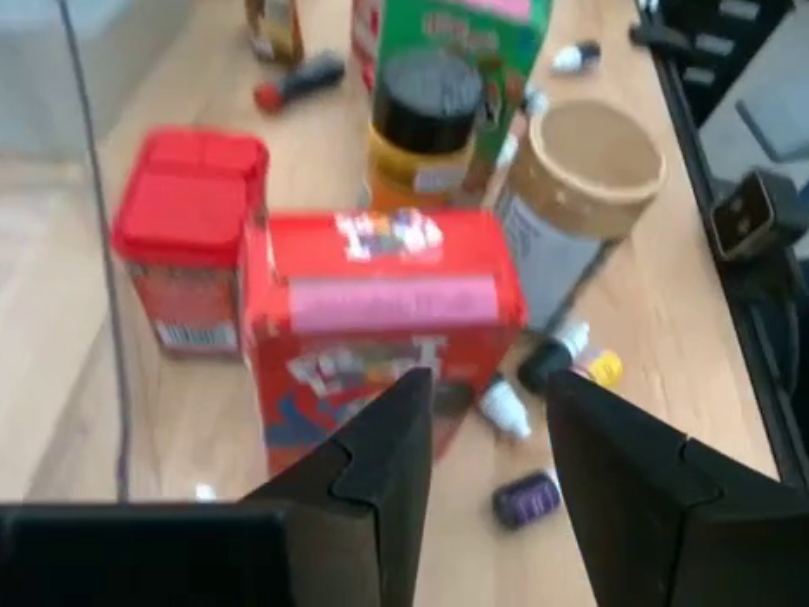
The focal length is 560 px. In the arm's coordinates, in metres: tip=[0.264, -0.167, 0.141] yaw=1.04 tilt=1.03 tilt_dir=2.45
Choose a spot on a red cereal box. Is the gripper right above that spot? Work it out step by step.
Red cereal box: pixel (377, 322)
Spot straight below the gripper: (372, 570)
Error right in the image ≈ -0.020 m
Error up in the image ≈ 0.032 m
Image right, in the arm's axes = (cos(yaw), sin(yaw)) = (cos(1.04), sin(1.04)) = (0.506, 0.862)
Image up, in the arm's axes = (-sin(yaw), cos(yaw)) = (-0.862, 0.506)
Move = error right * image right + error up * image up = -0.020 * (0.506, 0.862) + 0.032 * (-0.862, 0.506) = (-0.038, -0.001) m
New position = tip + move = (0.264, -0.167) + (-0.038, -0.001) = (0.226, -0.168) m
Distance to move = sqrt((-0.038)^2 + (-0.001)^2) = 0.038 m
Lined up (within 0.02 m)? 0.038 >= 0.02, so no
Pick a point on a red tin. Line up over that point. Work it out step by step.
Red tin: pixel (185, 244)
Spot straight below the gripper: (372, 570)
Error right in the image ≈ -0.085 m
Error up in the image ≈ 0.082 m
Image right, in the arm's axes = (cos(yaw), sin(yaw)) = (cos(1.04), sin(1.04)) = (0.506, 0.862)
Image up, in the arm's axes = (-sin(yaw), cos(yaw)) = (-0.862, 0.506)
Move = error right * image right + error up * image up = -0.085 * (0.506, 0.862) + 0.082 * (-0.862, 0.506) = (-0.114, -0.032) m
New position = tip + move = (0.264, -0.167) + (-0.114, -0.032) = (0.150, -0.199) m
Distance to move = sqrt((-0.114)^2 + (-0.032)^2) = 0.118 m
Lined up already (within 0.02 m)? 0.118 >= 0.02, so no
